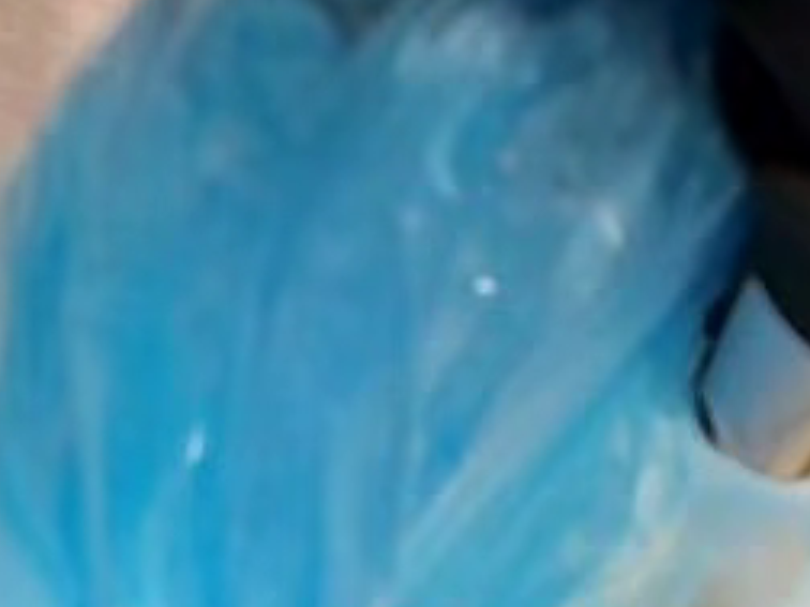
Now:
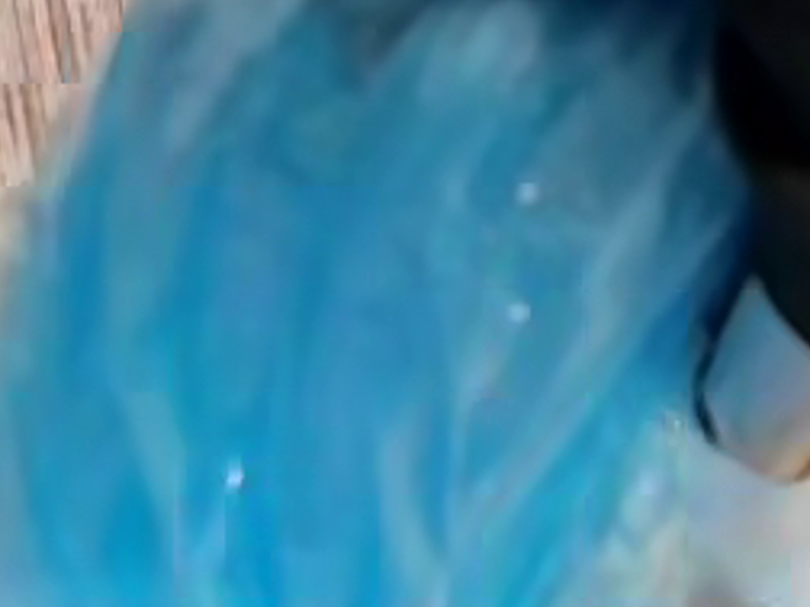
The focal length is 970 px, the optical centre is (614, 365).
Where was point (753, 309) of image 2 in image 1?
on the gripper
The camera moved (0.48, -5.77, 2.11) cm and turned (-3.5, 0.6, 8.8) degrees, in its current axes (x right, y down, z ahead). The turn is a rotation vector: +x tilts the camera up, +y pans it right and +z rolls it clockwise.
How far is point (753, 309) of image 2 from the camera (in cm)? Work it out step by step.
Same point in image 1: it moves with the camera, so can't triangulate
Estimated depth ≈ 9.2 cm
